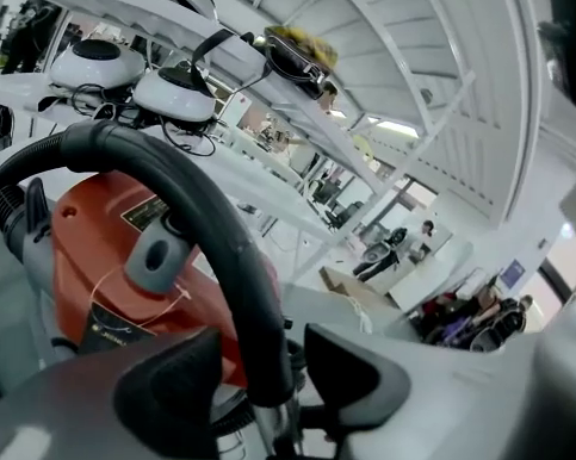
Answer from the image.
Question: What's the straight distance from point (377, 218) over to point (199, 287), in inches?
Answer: Roughly 195.4 inches.

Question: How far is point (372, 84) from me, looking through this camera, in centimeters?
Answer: Roughly 78.5 centimeters.

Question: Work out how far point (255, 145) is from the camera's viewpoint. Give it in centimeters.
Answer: Roughly 120.1 centimeters.

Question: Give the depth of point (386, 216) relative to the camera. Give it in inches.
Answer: Roughly 170.9 inches.

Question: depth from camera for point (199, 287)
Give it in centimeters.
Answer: Roughly 12.9 centimeters.

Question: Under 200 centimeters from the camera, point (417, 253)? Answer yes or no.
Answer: No.

